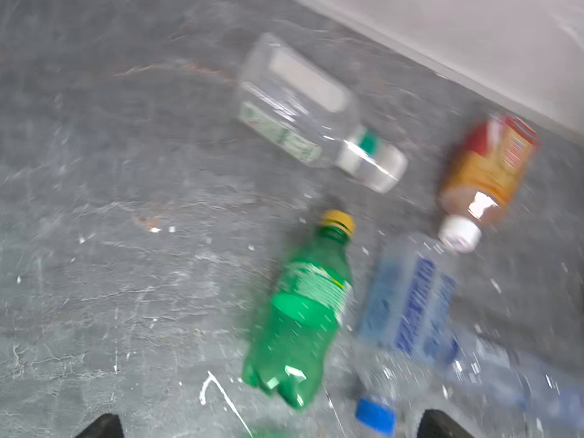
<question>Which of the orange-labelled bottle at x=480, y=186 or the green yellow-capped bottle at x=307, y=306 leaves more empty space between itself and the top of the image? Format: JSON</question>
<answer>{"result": "the green yellow-capped bottle"}</answer>
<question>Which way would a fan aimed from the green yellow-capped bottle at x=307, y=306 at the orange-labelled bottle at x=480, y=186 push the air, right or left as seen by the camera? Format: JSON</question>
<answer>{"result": "right"}</answer>
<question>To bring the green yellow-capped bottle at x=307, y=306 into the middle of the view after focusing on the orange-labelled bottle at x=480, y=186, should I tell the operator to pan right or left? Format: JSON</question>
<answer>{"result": "left"}</answer>
